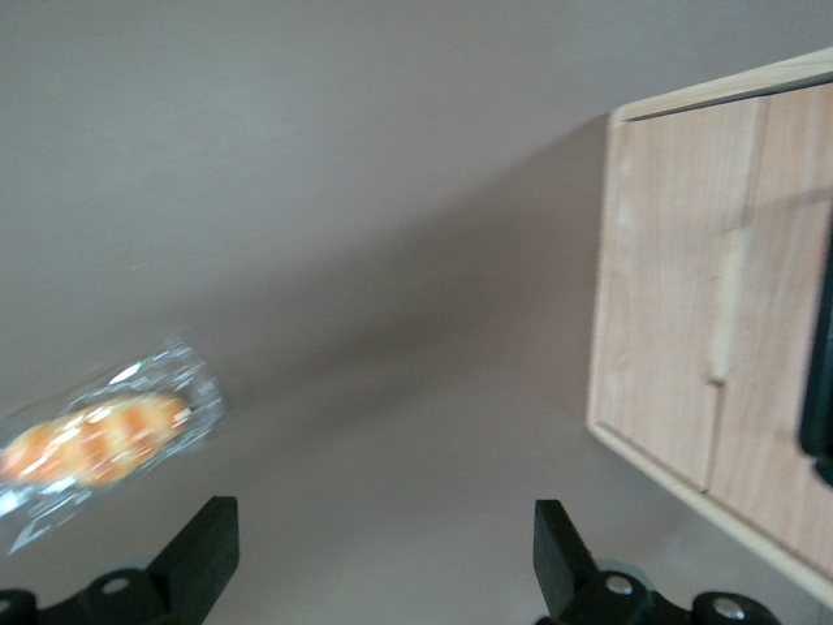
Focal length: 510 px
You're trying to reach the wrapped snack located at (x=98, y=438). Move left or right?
It's left for the wrapped snack located at (x=98, y=438).
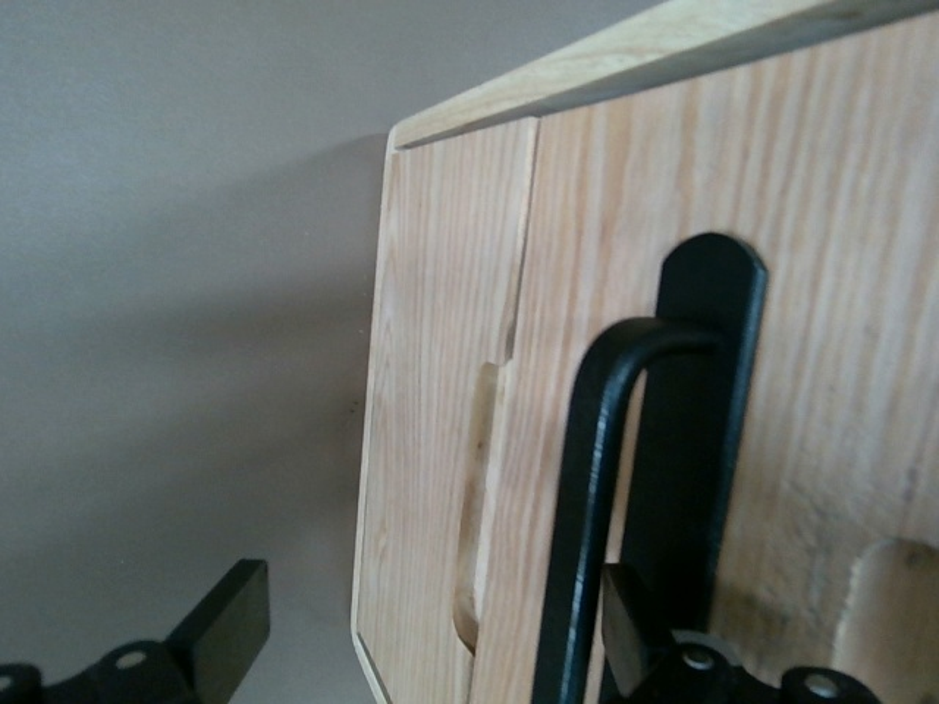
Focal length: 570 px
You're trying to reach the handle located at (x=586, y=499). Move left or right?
It's right for the handle located at (x=586, y=499).
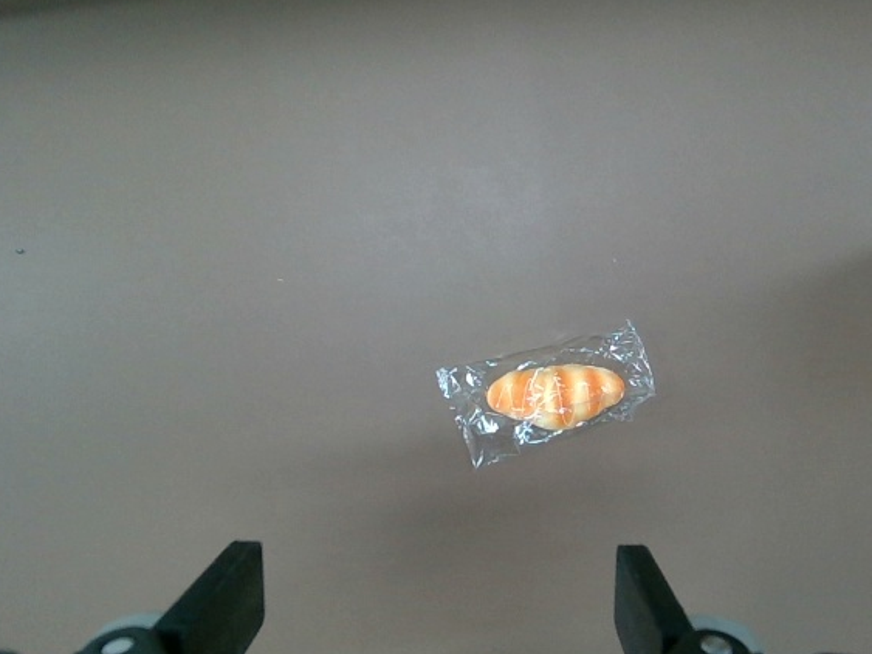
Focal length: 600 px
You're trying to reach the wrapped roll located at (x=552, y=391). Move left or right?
It's right for the wrapped roll located at (x=552, y=391).
